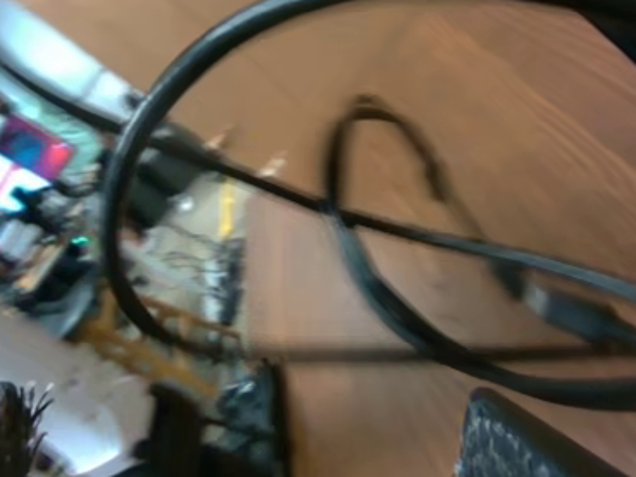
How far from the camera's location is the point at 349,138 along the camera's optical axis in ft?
2.395

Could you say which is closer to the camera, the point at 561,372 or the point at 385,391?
the point at 561,372

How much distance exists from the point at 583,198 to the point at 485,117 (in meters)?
0.156

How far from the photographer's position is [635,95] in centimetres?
43.4

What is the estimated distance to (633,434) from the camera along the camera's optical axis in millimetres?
320

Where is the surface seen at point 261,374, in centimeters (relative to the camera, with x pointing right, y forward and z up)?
(-6.0, 57.8, -13.9)

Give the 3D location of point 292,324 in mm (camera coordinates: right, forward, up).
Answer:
(-29, 604, -91)

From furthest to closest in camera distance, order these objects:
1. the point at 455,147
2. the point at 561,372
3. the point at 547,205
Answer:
the point at 455,147 > the point at 547,205 > the point at 561,372

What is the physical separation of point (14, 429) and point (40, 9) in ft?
2.765

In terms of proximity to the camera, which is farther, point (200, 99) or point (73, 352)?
point (200, 99)

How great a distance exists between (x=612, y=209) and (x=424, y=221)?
168 mm

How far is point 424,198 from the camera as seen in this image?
55.0cm

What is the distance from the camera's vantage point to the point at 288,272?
0.663 metres

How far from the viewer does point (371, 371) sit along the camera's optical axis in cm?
48.2

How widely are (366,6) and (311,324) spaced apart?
1.637ft

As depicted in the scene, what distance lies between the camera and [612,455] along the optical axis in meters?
0.322

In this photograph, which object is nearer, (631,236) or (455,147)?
(631,236)

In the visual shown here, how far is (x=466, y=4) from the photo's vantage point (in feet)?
2.250

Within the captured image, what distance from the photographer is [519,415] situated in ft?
0.277

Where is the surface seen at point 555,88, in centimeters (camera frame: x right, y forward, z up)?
(20.2, 49.7, 13.0)

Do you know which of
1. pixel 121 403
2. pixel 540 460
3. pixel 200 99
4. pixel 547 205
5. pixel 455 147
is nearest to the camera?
pixel 540 460

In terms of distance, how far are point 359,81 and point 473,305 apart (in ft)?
1.482

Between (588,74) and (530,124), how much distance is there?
0.191ft
